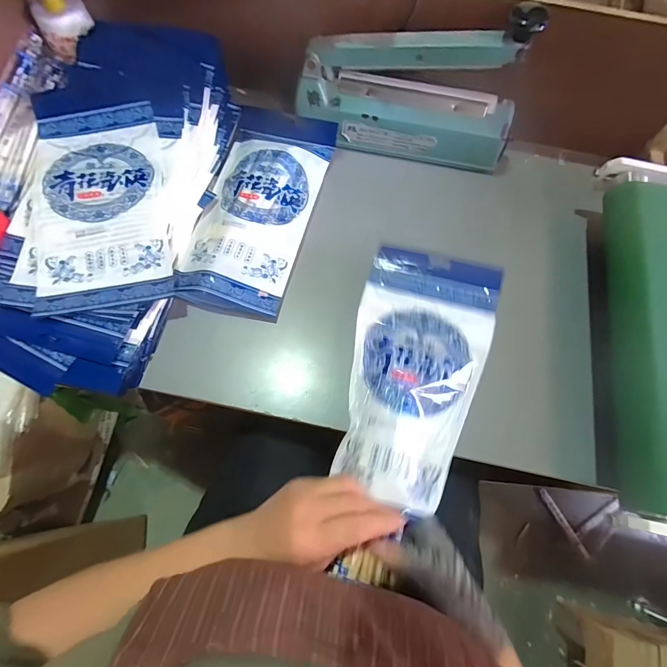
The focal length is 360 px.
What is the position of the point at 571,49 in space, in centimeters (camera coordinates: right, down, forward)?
(33.0, -39.4, 48.7)

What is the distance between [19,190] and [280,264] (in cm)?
35.2

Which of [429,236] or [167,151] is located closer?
[167,151]

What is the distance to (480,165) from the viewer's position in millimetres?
531

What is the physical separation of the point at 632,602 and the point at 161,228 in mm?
1256

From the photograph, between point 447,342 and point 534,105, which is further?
point 534,105

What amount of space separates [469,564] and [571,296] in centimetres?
38.0

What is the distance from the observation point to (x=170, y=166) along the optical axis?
482 millimetres

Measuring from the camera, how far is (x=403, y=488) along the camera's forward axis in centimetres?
33.1

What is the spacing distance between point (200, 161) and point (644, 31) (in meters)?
0.589

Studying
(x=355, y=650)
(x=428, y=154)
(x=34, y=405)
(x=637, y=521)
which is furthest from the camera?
(x=34, y=405)

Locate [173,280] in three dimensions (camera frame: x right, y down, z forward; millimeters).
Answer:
(-192, -64, 437)

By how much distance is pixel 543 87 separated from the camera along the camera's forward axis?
532 mm

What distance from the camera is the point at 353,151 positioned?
53.8 centimetres

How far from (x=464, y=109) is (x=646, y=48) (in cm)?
22.8

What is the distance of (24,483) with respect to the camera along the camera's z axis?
691 mm

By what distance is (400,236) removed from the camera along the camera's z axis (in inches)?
23.34

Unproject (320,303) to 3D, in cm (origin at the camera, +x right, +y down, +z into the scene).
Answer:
(-2.1, -5.0, 59.7)

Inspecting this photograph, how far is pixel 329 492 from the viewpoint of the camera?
29.1 cm

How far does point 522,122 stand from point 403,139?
0.219 metres

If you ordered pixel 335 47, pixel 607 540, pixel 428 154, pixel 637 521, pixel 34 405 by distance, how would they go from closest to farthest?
pixel 637 521, pixel 335 47, pixel 428 154, pixel 34 405, pixel 607 540

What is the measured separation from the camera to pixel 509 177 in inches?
21.50

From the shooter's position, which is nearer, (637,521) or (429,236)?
(637,521)
